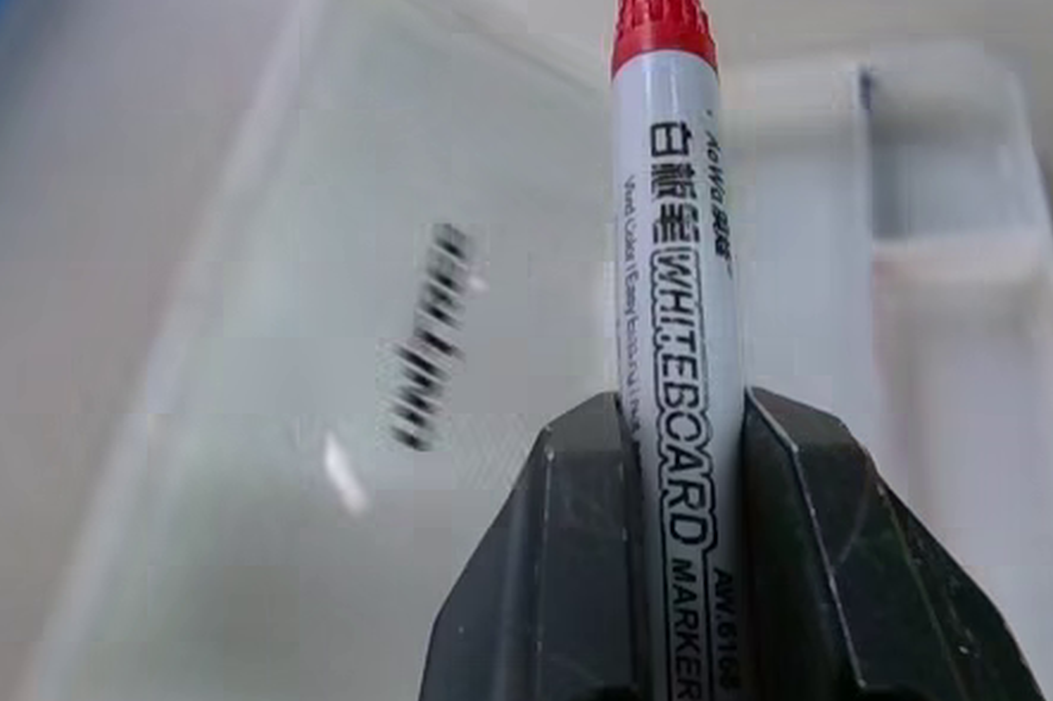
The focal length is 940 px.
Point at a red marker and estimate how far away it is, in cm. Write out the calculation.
Location: (676, 286)
Endpoints: (620, 398), (743, 391)
Apparent size = sqrt((743 - 620)^2 + (398 - 391)^2) = 123 px
True size: about 1.2 cm
Depth = focal length * true size / apparent size = 940 * 1.2 / 123 = 9.2 cm
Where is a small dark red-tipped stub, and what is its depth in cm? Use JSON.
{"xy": [664, 17], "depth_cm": 11.5}
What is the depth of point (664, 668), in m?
0.078
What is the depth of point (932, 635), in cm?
6.3
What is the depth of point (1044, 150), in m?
0.226
